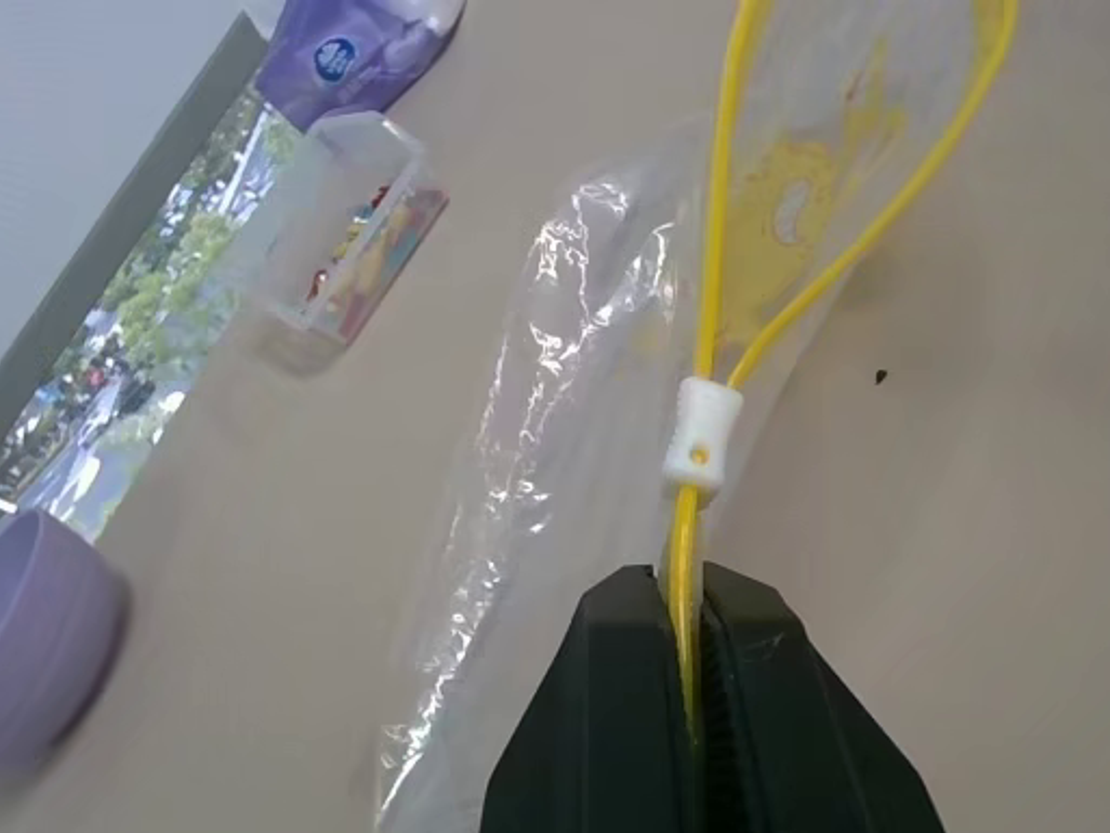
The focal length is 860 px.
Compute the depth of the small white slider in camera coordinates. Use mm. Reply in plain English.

The scene depth at the small white slider is 89 mm.

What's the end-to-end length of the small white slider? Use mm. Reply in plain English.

In real life, the small white slider is about 11 mm long.

